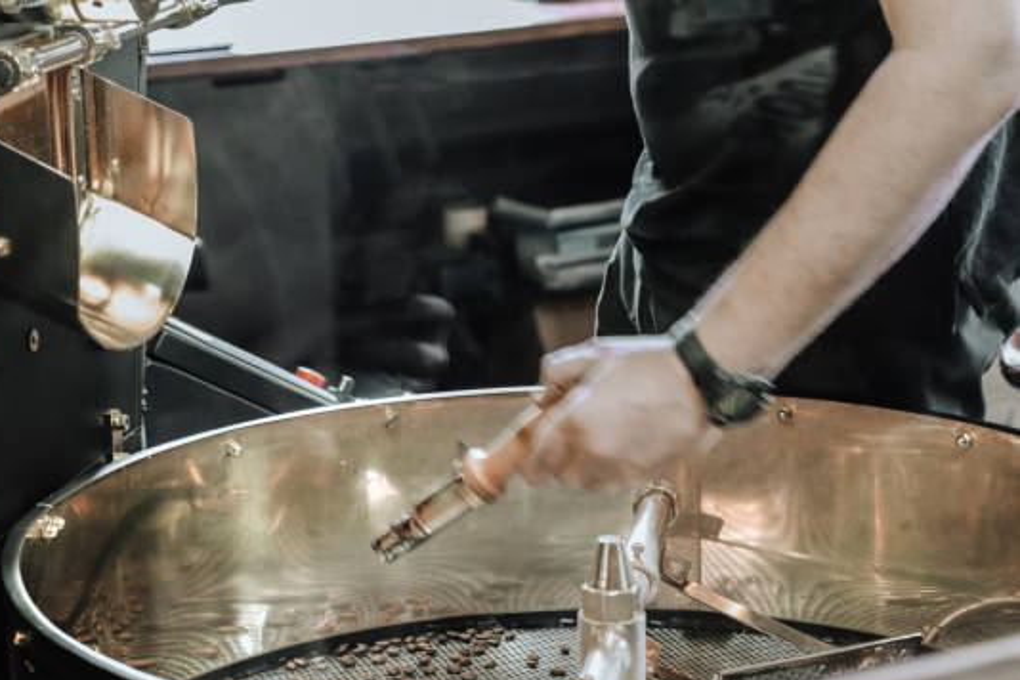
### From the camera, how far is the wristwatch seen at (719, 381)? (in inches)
44.9 inches.

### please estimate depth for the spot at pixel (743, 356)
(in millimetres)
1146 millimetres.

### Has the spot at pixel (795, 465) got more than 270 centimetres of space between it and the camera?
No.

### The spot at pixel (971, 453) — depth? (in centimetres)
133.2 centimetres.

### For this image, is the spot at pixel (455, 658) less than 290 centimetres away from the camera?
Yes.

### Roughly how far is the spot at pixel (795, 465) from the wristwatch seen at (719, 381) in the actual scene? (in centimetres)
27.9 centimetres.

